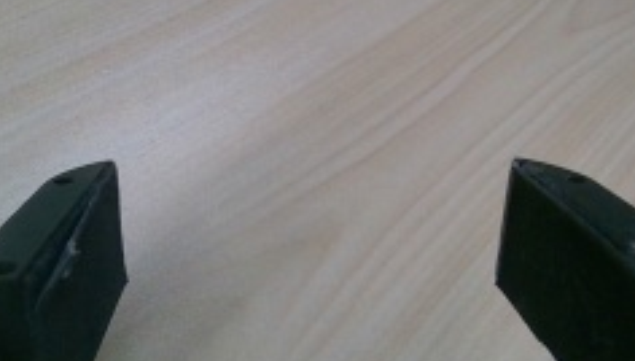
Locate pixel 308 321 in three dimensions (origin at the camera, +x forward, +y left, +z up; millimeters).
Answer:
(145, 3, -35)

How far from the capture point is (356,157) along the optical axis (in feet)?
0.556

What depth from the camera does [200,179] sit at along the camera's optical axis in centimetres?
14.7

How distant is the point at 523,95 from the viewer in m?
0.208

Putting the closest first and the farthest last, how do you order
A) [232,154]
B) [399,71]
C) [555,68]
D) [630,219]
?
[630,219]
[232,154]
[399,71]
[555,68]

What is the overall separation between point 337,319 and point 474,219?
0.183 ft

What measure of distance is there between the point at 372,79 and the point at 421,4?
0.042m

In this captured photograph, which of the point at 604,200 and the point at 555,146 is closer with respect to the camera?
the point at 604,200

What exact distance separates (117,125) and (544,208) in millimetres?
102

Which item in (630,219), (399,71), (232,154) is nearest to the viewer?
(630,219)

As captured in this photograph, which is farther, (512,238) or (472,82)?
(472,82)

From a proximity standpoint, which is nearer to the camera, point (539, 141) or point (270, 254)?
point (270, 254)

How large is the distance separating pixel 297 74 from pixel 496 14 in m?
0.090

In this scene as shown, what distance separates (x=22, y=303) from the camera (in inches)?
2.47

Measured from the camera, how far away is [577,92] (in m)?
0.219

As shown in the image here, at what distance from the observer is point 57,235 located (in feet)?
0.240

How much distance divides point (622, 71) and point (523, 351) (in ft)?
0.419

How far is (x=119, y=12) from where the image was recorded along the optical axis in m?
0.156

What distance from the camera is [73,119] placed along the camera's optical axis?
140 mm

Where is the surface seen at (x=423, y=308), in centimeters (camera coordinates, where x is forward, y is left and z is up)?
(15.9, -2.7, -3.4)

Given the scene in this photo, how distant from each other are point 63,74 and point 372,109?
89 mm

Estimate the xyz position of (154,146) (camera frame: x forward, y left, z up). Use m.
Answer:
(0.146, 0.042, 0.009)

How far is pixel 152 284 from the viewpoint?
0.133 meters
